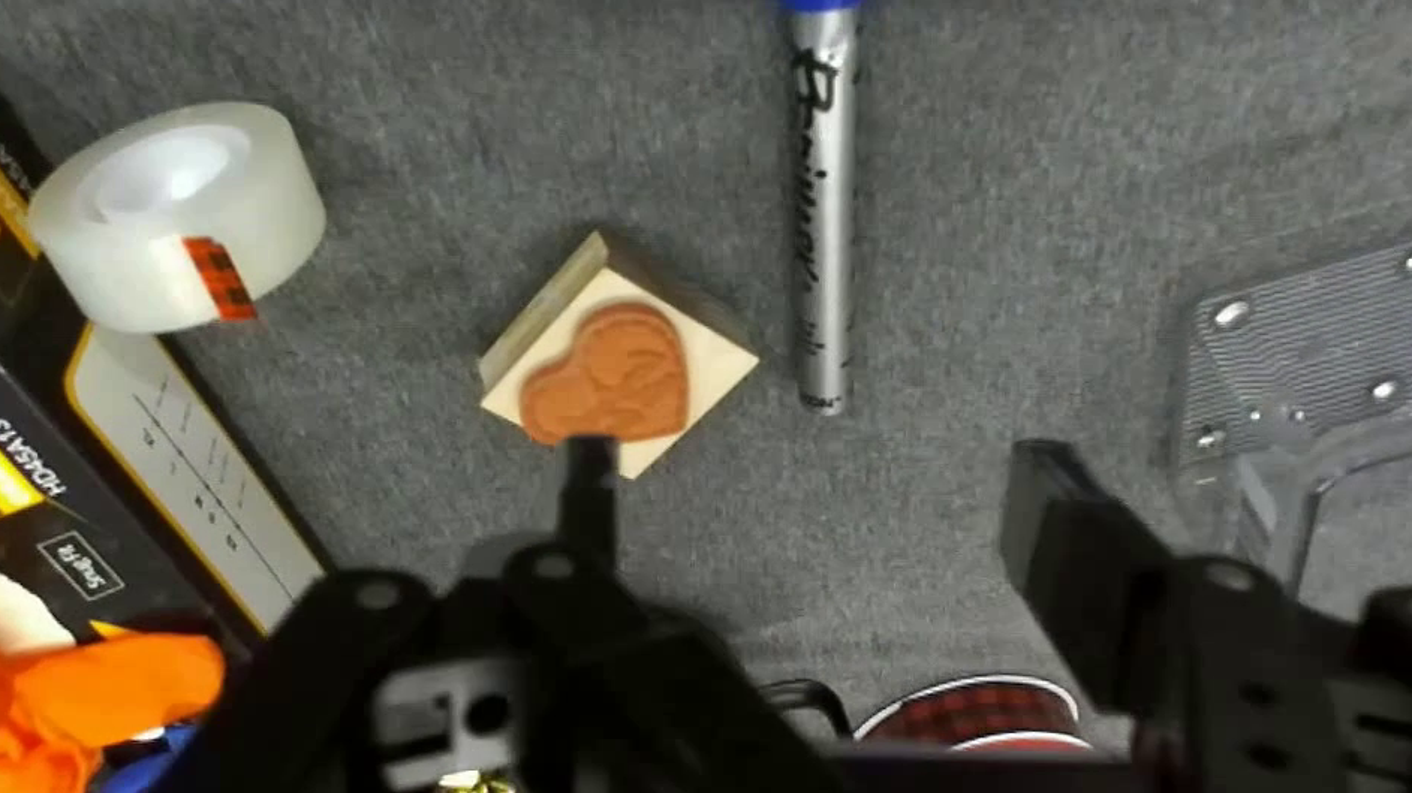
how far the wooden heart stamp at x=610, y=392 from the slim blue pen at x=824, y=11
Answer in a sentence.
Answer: It comes to 10.5 cm.
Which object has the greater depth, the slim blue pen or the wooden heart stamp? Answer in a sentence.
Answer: The more distant is the wooden heart stamp.
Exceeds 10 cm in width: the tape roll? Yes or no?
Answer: no
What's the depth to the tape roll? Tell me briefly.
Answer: Around 20.9 cm.
